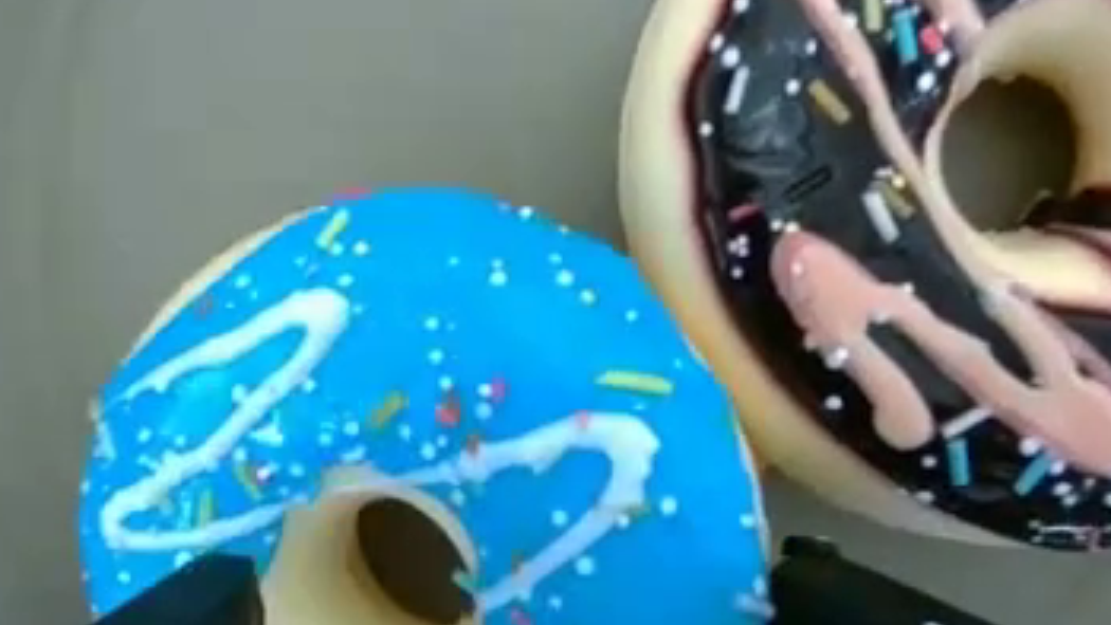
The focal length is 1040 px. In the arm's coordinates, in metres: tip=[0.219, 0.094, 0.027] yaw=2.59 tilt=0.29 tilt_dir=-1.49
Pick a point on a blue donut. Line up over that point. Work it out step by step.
Blue donut: pixel (417, 572)
Spot straight below the gripper: (513, 576)
Error right in the image: about -0.011 m
Error up in the image: about -0.002 m
Image right, in the arm's axes = (cos(yaw), sin(yaw)) = (cos(2.59), sin(2.59)) = (-0.852, 0.524)
Image up, in the arm's axes = (-sin(yaw), cos(yaw)) = (-0.524, -0.852)
Move = error right * image right + error up * image up = -0.011 * (-0.852, 0.524) + (-0.002) * (-0.524, -0.852) = (0.010, -0.004) m
Goal = tip + move = (0.219, 0.094) + (0.010, -0.004) = (0.229, 0.090) m
Distance to move = sqrt(0.010^2 + (-0.004)^2) = 0.011 m
Lined up before moving (within 0.02 m)? 0.011 < 0.02, so yes
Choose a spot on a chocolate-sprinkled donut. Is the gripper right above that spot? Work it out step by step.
Chocolate-sprinkled donut: pixel (1030, 157)
Spot straight below the gripper: (513, 576)
Error right in the image: about 0.055 m
Error up in the image: about 0.044 m
Image right, in the arm's axes = (cos(yaw), sin(yaw)) = (cos(2.59), sin(2.59)) = (-0.852, 0.524)
Image up, in the arm's axes = (-sin(yaw), cos(yaw)) = (-0.524, -0.852)
Move = error right * image right + error up * image up = 0.055 * (-0.852, 0.524) + 0.044 * (-0.524, -0.852) = (-0.070, -0.009) m
Goal = tip + move = (0.219, 0.094) + (-0.070, -0.009) = (0.149, 0.085) m
Distance to move = sqrt((-0.070)^2 + (-0.009)^2) = 0.071 m
Lined up (within 0.02 m)? 0.071 >= 0.02, so no
